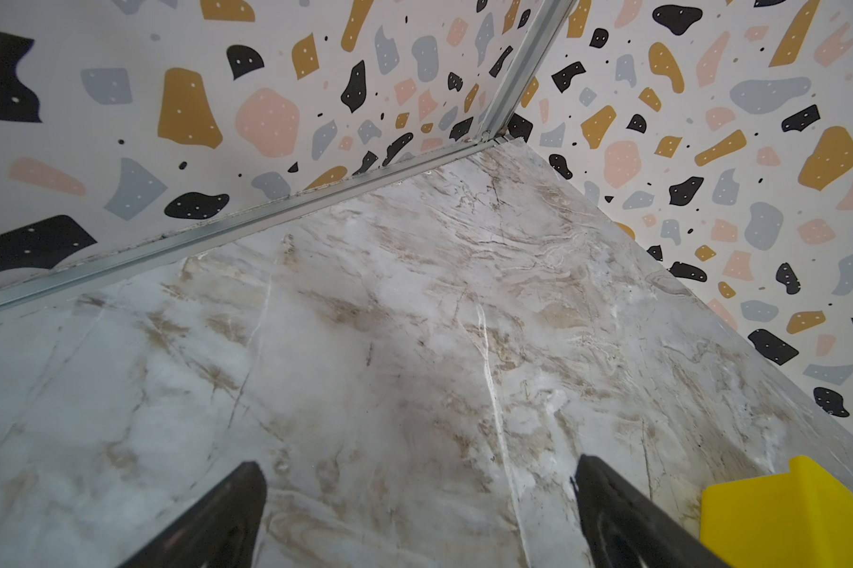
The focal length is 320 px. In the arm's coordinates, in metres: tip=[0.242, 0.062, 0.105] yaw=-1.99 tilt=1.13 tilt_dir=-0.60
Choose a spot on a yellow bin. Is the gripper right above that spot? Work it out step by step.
Yellow bin: pixel (789, 519)
Going straight down, the gripper lands at: (349, 510)
Gap right in the picture ≈ 0.268 m
Gap up in the picture ≈ -0.003 m
Picture right, in the arm's axes = (cos(yaw), sin(yaw)) = (cos(-1.99), sin(-1.99)) = (-0.407, -0.913)
Picture up, in the arm's axes = (-sin(yaw), cos(yaw)) = (0.913, -0.407)
Move = gap right × picture right + gap up × picture up = 0.268 × (-0.407, -0.913) + (-0.003) × (0.913, -0.407) = (-0.112, -0.243) m
New position = tip + move = (0.242, 0.062) + (-0.112, -0.243) = (0.130, -0.181) m
Distance to move = √((-0.112)² + (-0.243)²) = 0.268 m
Lined up (within 0.02 m)? 0.268 ≥ 0.02, so no
